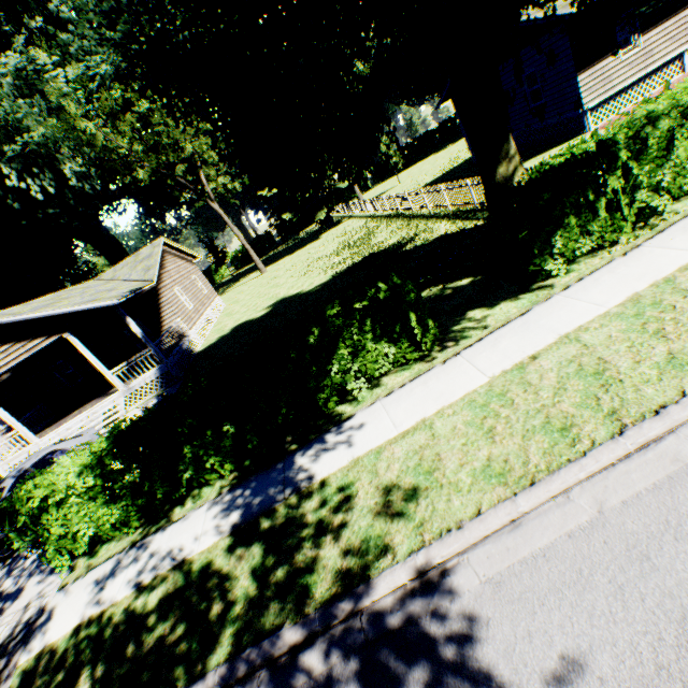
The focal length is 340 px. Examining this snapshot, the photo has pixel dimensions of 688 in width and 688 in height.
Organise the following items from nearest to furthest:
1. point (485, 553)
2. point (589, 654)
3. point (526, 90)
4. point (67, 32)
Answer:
point (589, 654)
point (485, 553)
point (526, 90)
point (67, 32)

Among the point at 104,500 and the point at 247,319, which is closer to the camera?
the point at 104,500

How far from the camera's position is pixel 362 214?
34.1 m

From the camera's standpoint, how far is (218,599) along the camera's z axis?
15.9ft

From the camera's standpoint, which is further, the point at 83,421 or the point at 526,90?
the point at 526,90

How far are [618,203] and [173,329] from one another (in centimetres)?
1950

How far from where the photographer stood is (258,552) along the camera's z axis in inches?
204

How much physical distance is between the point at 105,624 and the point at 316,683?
4267mm

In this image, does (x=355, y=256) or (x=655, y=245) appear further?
(x=355, y=256)

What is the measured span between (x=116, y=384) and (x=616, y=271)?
1910cm

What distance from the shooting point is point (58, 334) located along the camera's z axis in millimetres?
15250

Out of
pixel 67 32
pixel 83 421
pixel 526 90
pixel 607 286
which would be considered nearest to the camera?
pixel 607 286

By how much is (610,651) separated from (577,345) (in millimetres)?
3857

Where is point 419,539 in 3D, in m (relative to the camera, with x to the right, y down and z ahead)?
(0.90, 2.31, 4.07)

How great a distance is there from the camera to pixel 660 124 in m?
6.29

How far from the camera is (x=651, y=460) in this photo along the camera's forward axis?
3.62 metres

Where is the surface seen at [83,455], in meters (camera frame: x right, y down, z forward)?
(-5.61, 2.40, 7.41)

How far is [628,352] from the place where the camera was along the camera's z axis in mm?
4734

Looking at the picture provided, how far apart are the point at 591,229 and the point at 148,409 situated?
9.86 m

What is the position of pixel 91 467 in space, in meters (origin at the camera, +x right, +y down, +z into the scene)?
(-5.01, 2.45, 6.84)

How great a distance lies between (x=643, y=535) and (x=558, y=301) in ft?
14.4

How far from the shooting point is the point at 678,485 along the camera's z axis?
3326mm

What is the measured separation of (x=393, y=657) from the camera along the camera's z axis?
3.36 m
